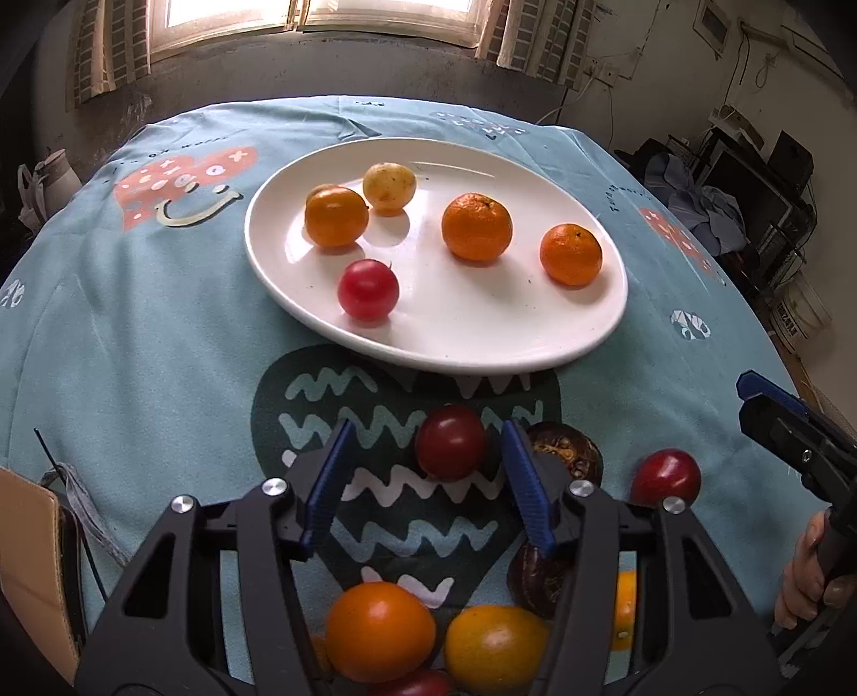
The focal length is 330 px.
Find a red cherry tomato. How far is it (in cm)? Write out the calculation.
Location: (367, 290)
Edge pixels: (354, 319), (382, 263)
Span in the image = √((382 - 354)² + (319 - 263)²) = 63 px
Real span ≈ 2.9 cm
Distance from the camera = focal length × real span / span in the image = 330 × 2.9 / 63 = 15.2 cm
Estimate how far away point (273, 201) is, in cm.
18.9
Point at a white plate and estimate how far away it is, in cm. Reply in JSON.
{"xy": [535, 326], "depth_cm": 18.2}
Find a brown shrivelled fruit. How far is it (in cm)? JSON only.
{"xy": [568, 447], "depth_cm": 12.4}
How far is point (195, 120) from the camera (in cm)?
33.6
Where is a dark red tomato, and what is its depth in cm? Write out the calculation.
Location: (451, 448)
Edge pixels: (415, 457), (485, 429)
Span in the image = √((485 - 415)² + (457 - 429)²) = 75 px
Real span ≈ 2.9 cm
Distance from the camera = focal length × real span / span in the image = 330 × 2.9 / 75 = 12.8 cm
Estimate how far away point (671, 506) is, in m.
0.061
